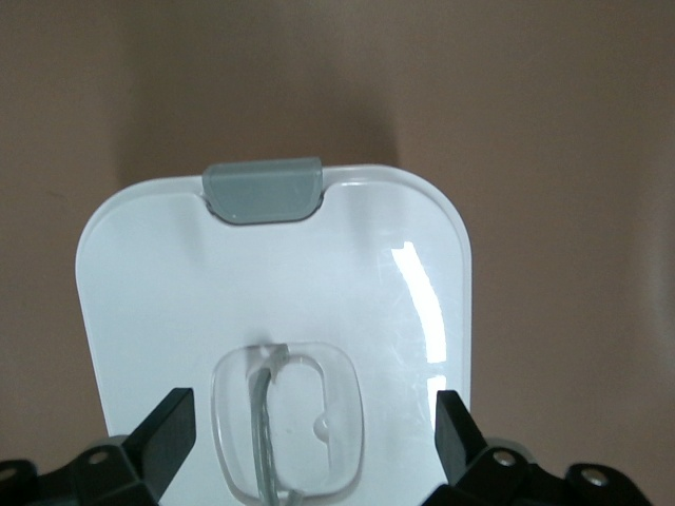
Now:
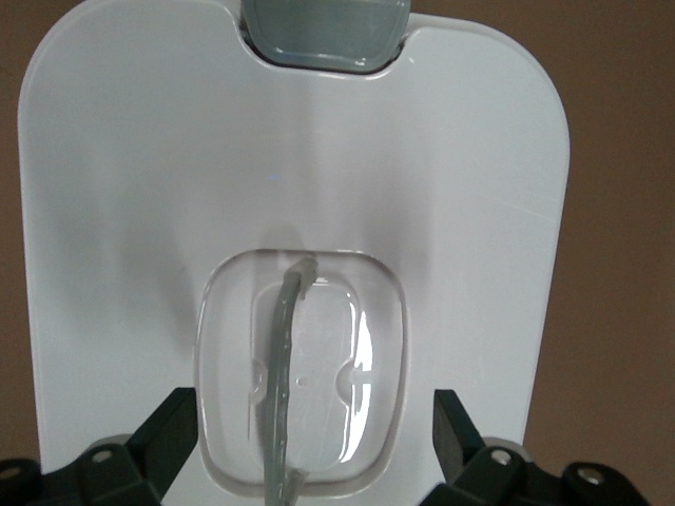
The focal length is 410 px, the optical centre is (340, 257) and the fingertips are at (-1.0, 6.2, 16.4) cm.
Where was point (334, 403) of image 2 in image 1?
[315, 442]
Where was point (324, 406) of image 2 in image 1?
[307, 445]
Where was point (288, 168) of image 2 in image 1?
[256, 290]
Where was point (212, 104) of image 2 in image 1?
[197, 257]
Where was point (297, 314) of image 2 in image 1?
[277, 385]
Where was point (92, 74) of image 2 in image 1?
[117, 249]
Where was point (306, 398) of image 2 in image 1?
[293, 440]
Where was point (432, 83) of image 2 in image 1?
[349, 218]
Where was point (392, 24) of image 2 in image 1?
[312, 186]
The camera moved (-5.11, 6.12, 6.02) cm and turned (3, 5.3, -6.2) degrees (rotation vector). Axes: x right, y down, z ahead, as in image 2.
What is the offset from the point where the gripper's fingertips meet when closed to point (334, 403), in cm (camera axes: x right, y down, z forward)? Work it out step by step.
In image 1: (315, 442)
Lens distortion: small
With the camera's turn undone = (315, 442) rotated by (-3, -5.3, 6.2) degrees = (254, 465)
Parallax in x = 254 - 334 = -80 px
Pixels from centre = 254 - 340 = -86 px
Depth = (focal length × move right - pixels from centre × move ahead) / parallax = (410 × (-5.11) - (-86) × 6.02) / (-80) = (-2095.1 - (-517.72)) / (-80) = -1577.38 / (-80) = 19.7 cm
Right of the camera = (x - centre x) × depth / focal length = (334 - 340) × 19.7 / 410 = -0.3 cm
Down from the camera = (y - centre y) × depth / focal length = (403 - 257) × 19.7 / 410 = 7.0 cm
From the fingertips = (right, down, depth) - fingertips = (-0.3, 7.0, 19.7) - (-1.0, 6.2, 16.4) = (0.7, 0.8, 3.3) cm
Would closing now pinch that exact spot? no
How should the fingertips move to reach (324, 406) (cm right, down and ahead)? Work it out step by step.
In image 1: (307, 445)
Lens distortion: small
With the camera's turn undone = (307, 445) rotated by (-3, -5.3, 6.2) degrees = (245, 468)
Parallax in x = 245 - 324 = -79 px
Pixels from centre = 245 - 340 = -95 px
Depth = (focal length × move right - pixels from centre × move ahead) / parallax = (410 × (-5.11) - (-95) × 6.02) / (-79) = (-2095.1 - (-571.9)) / (-79) = -1523.2 / (-79) = 19.3 cm
Right of the camera = (x - centre x) × depth / focal length = (324 - 340) × 19.3 / 410 = -0.8 cm
Down from the camera = (y - centre y) × depth / focal length = (406 - 257) × 19.3 / 410 = 7.0 cm
From the fingertips = (right, down, depth) - fingertips = (-0.8, 7.0, 19.3) - (-1.0, 6.2, 16.4) = (0.2, 0.8, 2.9) cm
Would closing now pinch that exact spot? no
